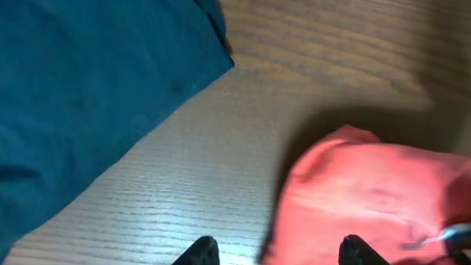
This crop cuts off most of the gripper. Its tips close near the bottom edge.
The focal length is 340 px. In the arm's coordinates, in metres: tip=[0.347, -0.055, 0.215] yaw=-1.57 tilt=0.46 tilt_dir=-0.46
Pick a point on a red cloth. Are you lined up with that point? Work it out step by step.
Red cloth: at (377, 190)
Spot straight below the gripper: (228, 157)
Offset right in the image ~ 0.119 m
Offset up in the image ~ -0.022 m
Image right, in the arm's axes = (cos(yaw), sin(yaw)) = (cos(-1.57), sin(-1.57)) = (0.001, -1.000)
Image up, in the arm's axes = (-sin(yaw), cos(yaw)) = (1.000, 0.001)
Move = offset right * image right + offset up * image up = 0.119 * (0.001, -1.000) + (-0.022) * (1.000, 0.001) = (-0.022, -0.119) m
Target = tip + move = (0.347, -0.055) + (-0.022, -0.119) = (0.325, -0.174) m
Distance to move = sqrt((-0.022)**2 + (-0.119)**2) = 0.121 m
Lined up (within 0.02 m)? 0.121 >= 0.02, so no
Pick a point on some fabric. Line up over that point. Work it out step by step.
Fabric: at (84, 25)
Spot straight below the gripper: (228, 157)
Offset right in the image ~ -0.096 m
Offset up in the image ~ 0.096 m
Image right, in the arm's axes = (cos(yaw), sin(yaw)) = (cos(-1.57), sin(-1.57)) = (0.001, -1.000)
Image up, in the arm's axes = (-sin(yaw), cos(yaw)) = (1.000, 0.001)
Move = offset right * image right + offset up * image up = -0.096 * (0.001, -1.000) + 0.096 * (1.000, 0.001) = (0.096, 0.096) m
Target = tip + move = (0.347, -0.055) + (0.096, 0.096) = (0.443, 0.041) m
Distance to move = sqrt(0.096**2 + 0.096**2) = 0.136 m
Lined up already (within 0.02 m)? 0.136 >= 0.02, so no
